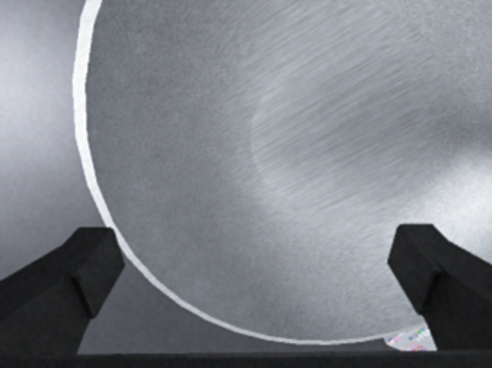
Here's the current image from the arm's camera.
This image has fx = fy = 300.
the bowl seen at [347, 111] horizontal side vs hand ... Right
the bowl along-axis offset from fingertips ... 0.066m
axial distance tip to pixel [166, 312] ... 0.070m
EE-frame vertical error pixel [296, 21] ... 0.059m up
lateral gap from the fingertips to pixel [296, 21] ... 0.016m right
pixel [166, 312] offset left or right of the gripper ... 0.061m left
